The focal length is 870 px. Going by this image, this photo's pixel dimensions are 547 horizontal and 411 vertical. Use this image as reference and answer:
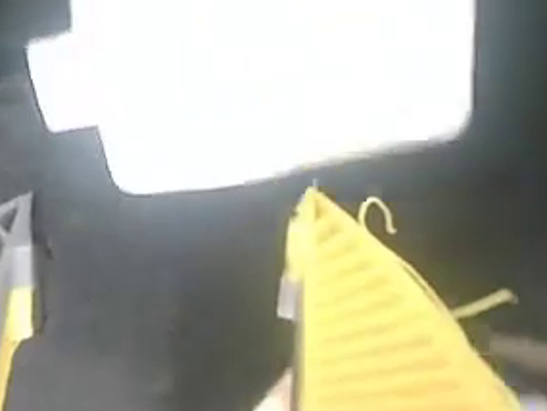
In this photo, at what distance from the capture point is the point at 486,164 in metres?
0.157

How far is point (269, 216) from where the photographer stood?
0.509ft

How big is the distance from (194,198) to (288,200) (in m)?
0.016

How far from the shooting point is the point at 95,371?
169 mm

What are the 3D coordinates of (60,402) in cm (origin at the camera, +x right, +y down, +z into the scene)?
(-4.1, 3.8, 17.2)

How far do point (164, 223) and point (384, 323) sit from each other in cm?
5.8

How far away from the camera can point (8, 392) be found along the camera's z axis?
0.168 meters

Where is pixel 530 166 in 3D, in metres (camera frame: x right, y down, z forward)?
(0.043, -0.007, 0.158)

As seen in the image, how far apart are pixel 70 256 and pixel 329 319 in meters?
0.063

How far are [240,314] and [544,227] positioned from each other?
0.056 metres

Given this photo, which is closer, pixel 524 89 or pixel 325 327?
pixel 325 327

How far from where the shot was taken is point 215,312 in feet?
0.543

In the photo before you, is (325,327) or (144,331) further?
(144,331)

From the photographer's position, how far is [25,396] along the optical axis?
170 millimetres

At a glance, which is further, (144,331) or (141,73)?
(144,331)

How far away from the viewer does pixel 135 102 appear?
113 mm

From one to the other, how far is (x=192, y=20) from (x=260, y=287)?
6.8cm

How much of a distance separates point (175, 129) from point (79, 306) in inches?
2.25

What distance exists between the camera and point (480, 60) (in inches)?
5.69

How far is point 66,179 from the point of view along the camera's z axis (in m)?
0.143

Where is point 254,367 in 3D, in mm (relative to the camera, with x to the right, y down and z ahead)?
(-4, 31, 175)
